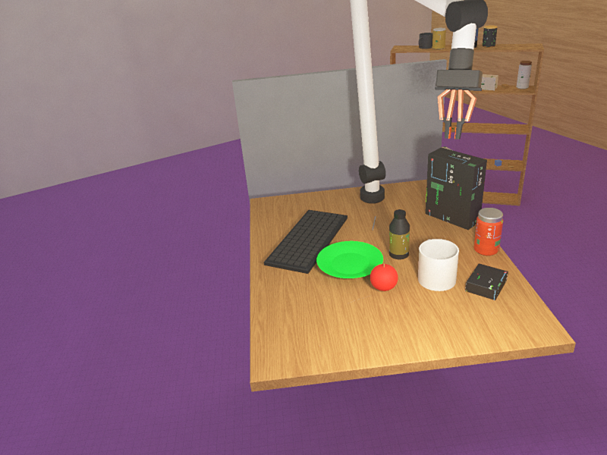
Question: what is distance of the jar at pixel 488,231 to the camera
Answer: 4.3 ft

Question: Need depth of the keyboard at pixel 306,241 from the camera.
Answer: 4.8 ft

Question: I need to know which is nearer the camera, point 309,257 or point 474,28.
Answer: point 474,28

